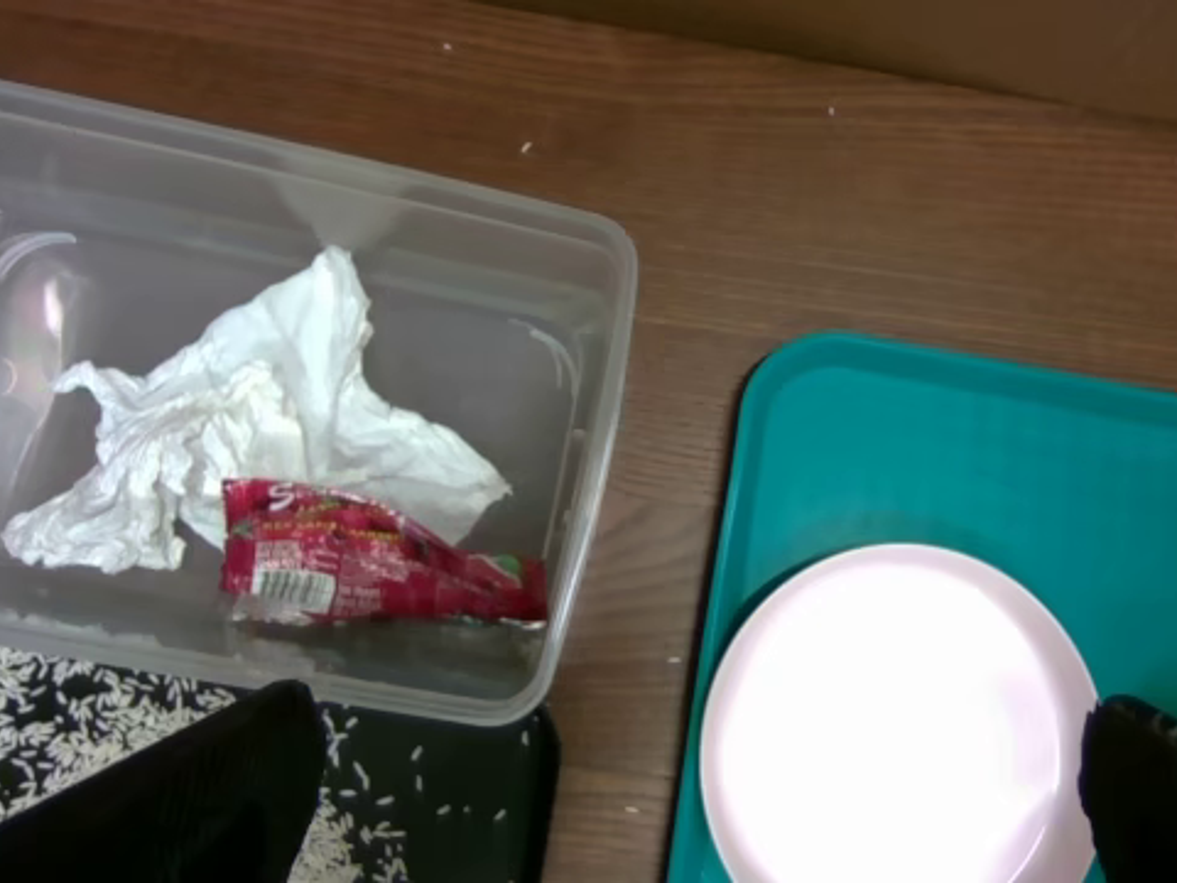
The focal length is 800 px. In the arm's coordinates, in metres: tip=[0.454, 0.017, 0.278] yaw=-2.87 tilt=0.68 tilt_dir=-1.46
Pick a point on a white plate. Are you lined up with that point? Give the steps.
White plate: at (903, 695)
Going straight down, the gripper lands at: (625, 643)
Gap right in the picture ~ 0.131 m
Gap up in the picture ~ -0.023 m
Picture right, in the arm's axes = (cos(yaw), sin(yaw)) = (cos(-2.87), sin(-2.87)) = (-0.963, -0.268)
Picture up, in the arm's axes = (-sin(yaw), cos(yaw)) = (0.268, -0.963)
Move = gap right * picture right + gap up * picture up = 0.131 * (-0.963, -0.268) + (-0.023) * (0.268, -0.963) = (-0.132, -0.013) m
Target = tip + move = (0.454, 0.017) + (-0.132, -0.013) = (0.322, 0.004) m
Distance to move = sqrt((-0.132)**2 + (-0.013)**2) = 0.133 m
Lined up (within 0.02 m)? 0.133 >= 0.02, so no
